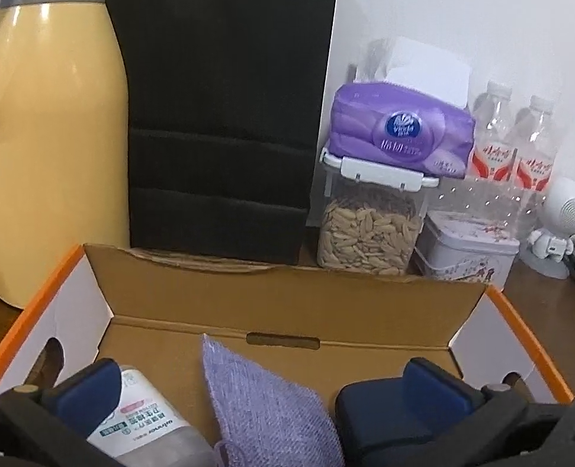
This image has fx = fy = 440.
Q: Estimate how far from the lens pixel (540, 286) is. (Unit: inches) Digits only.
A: 19.7
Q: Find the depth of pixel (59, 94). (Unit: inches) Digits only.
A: 10.6
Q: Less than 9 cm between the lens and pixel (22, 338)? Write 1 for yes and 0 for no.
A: 0
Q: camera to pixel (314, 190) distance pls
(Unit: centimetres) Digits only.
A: 46.4
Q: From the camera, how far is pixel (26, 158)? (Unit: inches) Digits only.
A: 10.8
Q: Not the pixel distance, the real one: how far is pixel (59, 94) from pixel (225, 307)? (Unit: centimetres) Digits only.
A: 20.1
